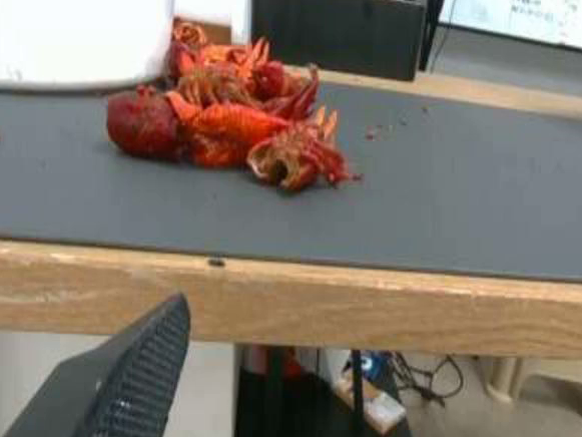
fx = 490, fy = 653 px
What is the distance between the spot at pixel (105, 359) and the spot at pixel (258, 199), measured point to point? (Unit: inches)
That's roughly 5.4 inches.
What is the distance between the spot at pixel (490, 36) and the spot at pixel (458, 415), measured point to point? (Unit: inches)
That's roughly 68.3 inches.
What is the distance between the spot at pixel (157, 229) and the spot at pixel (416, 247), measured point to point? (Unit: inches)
That's roughly 4.0 inches.
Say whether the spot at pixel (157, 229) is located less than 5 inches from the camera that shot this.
Nope
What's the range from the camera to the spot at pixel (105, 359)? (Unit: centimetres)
That's 9.0 centimetres.
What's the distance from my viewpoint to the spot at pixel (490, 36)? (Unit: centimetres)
Approximately 251.8 centimetres.
